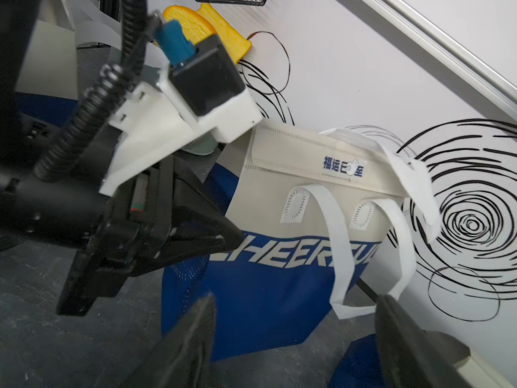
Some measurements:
Operator: Along the tool's pointing axis, how far past the tip is the white handle strap at (x=413, y=177)?
Robot: About 12.8cm along the axis.
Operator: how much distance between gripper fingers and the bag at (x=301, y=187)
Robot: 12.9cm in a straight line.
Operator: lateral offset of the white handle strap at (x=413, y=177) from the gripper fingers?
Robot: About 9.6cm to the right, I think.
